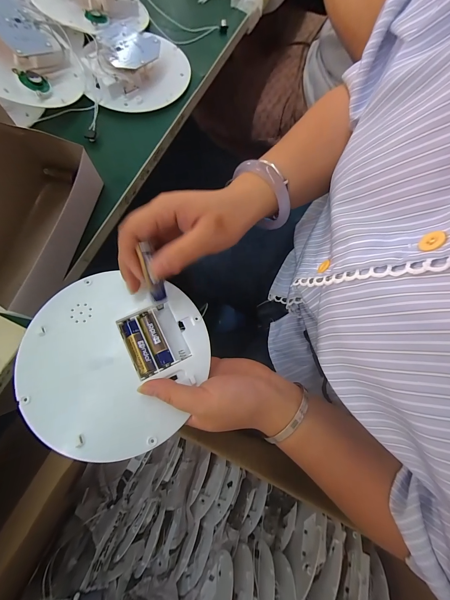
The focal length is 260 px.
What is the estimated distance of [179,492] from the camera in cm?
47.3

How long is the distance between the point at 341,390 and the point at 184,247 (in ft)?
0.508

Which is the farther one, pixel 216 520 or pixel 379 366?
pixel 216 520

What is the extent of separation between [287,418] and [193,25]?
55.4cm

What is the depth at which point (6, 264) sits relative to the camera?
10.52 inches

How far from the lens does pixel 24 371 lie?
201 millimetres

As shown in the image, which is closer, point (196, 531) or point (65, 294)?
point (65, 294)

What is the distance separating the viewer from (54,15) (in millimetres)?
327

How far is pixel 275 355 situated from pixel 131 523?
16.20 inches

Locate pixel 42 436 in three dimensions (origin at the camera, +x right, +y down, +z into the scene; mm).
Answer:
(-134, 100, 187)

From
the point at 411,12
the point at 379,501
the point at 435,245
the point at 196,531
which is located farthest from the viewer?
the point at 196,531

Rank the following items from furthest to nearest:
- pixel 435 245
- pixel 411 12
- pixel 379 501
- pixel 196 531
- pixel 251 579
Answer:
pixel 196 531
pixel 251 579
pixel 379 501
pixel 411 12
pixel 435 245

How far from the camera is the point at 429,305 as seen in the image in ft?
0.539

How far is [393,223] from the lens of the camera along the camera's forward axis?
16.6 cm

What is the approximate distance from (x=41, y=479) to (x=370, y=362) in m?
0.422

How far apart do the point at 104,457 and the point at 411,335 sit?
0.771ft

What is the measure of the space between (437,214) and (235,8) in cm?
50.2

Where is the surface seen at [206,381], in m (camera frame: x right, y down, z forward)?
(-0.015, 0.067, 0.209)

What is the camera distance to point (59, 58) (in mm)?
309

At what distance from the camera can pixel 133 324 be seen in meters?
0.228

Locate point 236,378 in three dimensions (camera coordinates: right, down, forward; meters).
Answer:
(0.010, 0.063, 0.207)

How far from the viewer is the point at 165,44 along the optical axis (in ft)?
1.205

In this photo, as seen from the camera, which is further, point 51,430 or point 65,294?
point 65,294
